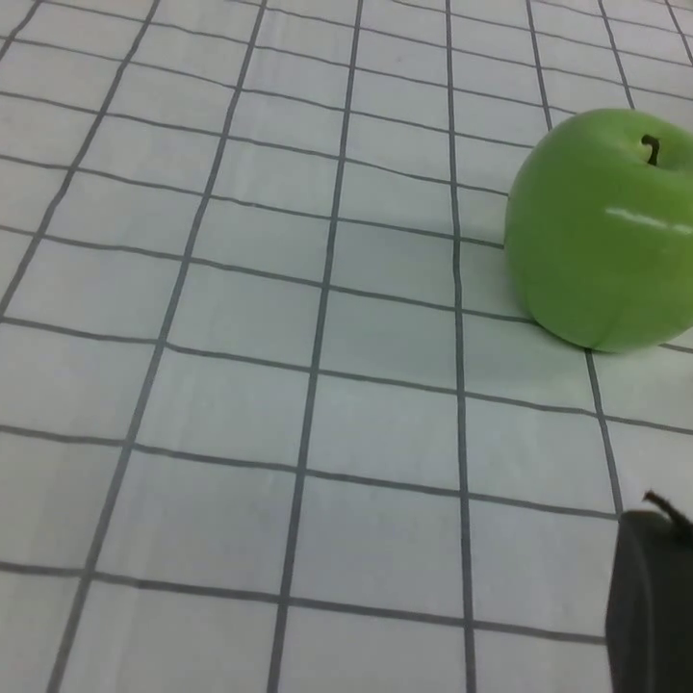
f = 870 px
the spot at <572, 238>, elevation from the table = 4.8 cm
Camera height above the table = 20.4 cm
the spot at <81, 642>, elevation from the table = 0.0 cm
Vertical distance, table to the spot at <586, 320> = 2.1 cm
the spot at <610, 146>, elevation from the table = 7.0 cm
